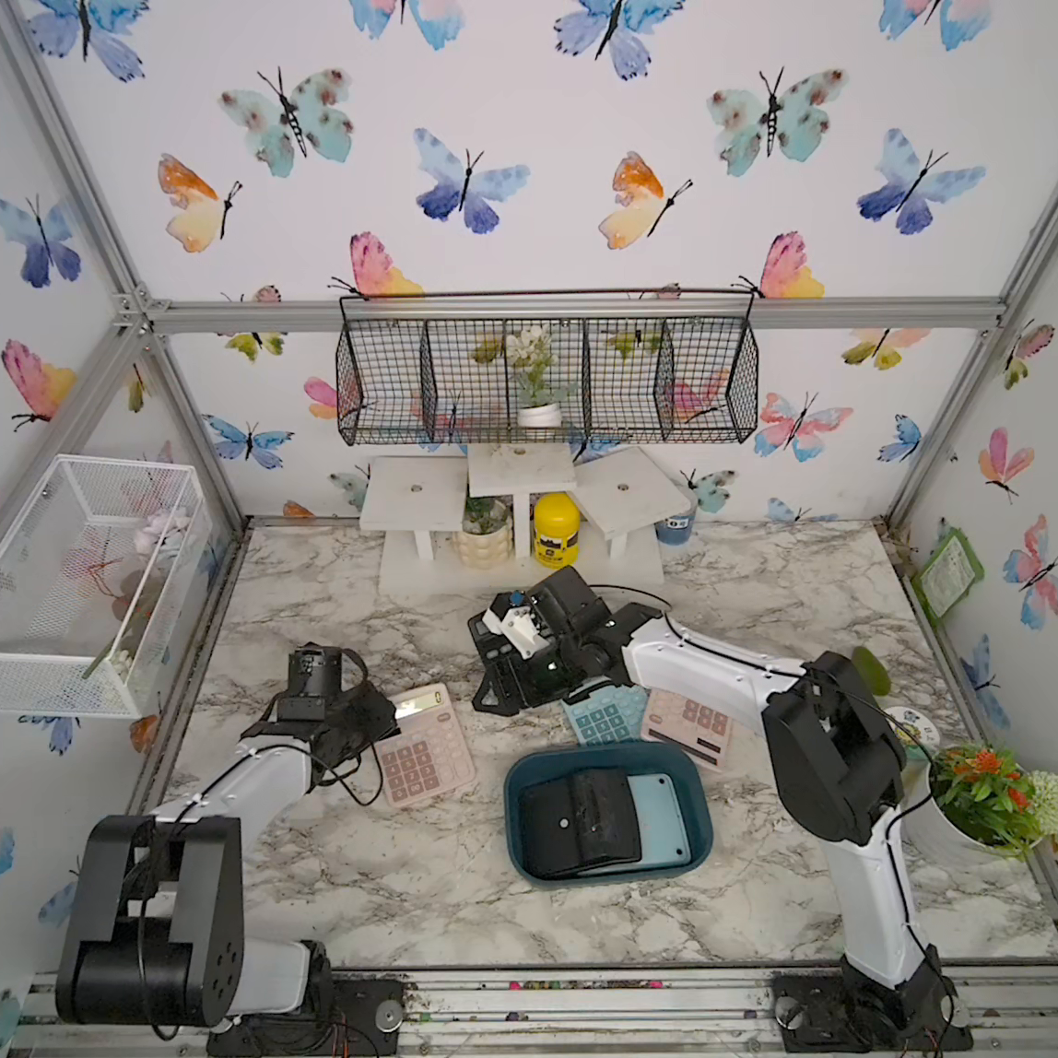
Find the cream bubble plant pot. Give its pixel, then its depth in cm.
(485, 539), 109.8 cm
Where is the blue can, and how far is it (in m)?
(676, 530), 1.169 m
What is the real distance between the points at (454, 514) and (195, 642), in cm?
48.8
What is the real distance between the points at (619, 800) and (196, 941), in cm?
54.1
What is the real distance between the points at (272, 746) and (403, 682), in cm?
41.9
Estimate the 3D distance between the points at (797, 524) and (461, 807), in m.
0.769
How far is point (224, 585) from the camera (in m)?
1.201
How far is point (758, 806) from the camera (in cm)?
90.9
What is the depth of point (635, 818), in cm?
85.7
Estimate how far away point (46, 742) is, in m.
0.819
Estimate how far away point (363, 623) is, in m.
1.094
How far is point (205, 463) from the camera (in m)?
1.142
